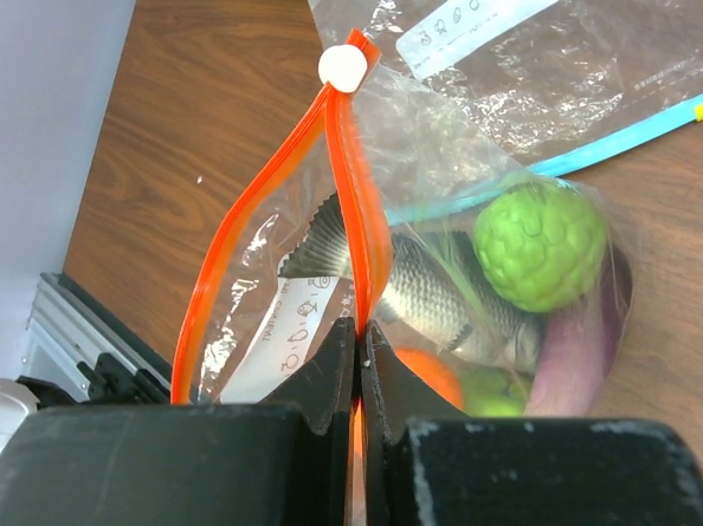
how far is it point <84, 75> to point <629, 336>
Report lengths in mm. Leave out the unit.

697

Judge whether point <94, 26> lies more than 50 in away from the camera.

No.

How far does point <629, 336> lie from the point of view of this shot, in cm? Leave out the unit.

30.9

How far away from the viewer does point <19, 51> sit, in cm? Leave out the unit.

56.2

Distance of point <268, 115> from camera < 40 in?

Yes.

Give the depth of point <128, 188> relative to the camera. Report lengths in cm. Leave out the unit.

60.7

